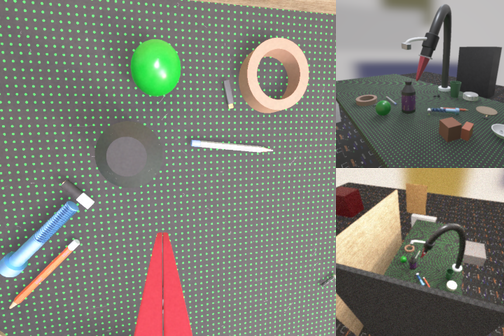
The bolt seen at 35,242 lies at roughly 246 mm from the camera.
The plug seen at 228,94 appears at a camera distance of 287 mm.
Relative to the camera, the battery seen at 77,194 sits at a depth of 259 mm.
